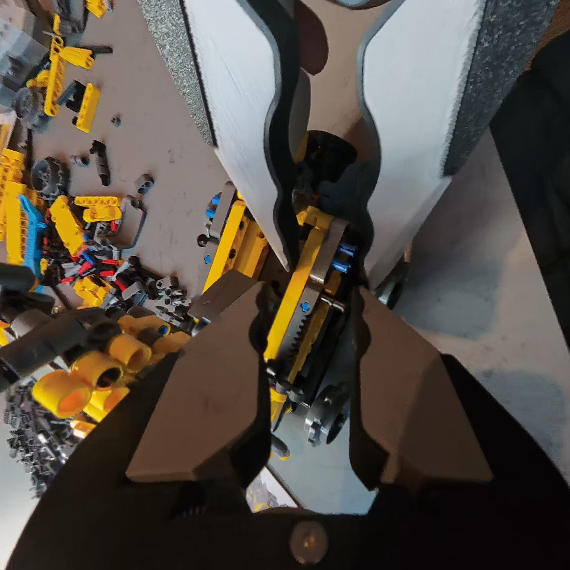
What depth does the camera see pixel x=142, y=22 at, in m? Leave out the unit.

0.307

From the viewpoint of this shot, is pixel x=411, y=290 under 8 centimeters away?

No.

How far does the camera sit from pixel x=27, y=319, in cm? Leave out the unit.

8.5

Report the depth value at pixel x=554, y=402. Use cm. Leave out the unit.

14.4

